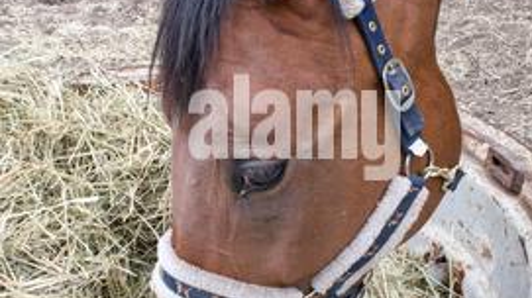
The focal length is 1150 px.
From the camera, how far is the metal buckle located at 393,93? In m, please. No need to be exact. The scene depth at the metal buckle located at 393,93 is 1.2 metres.
